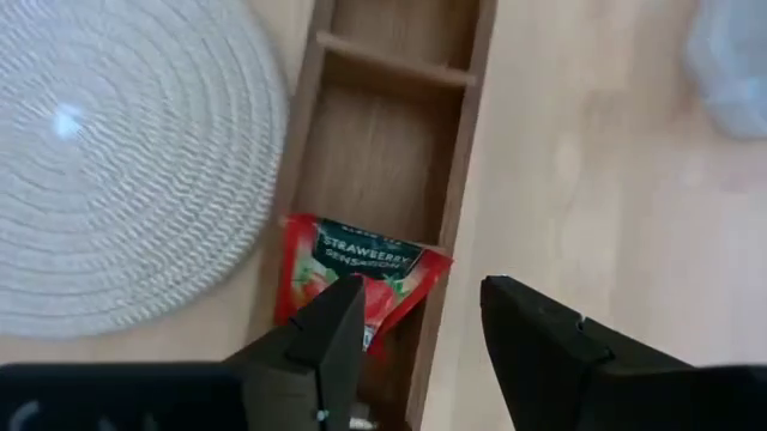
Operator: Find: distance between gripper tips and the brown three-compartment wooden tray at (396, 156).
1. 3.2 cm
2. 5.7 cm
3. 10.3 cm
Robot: 3
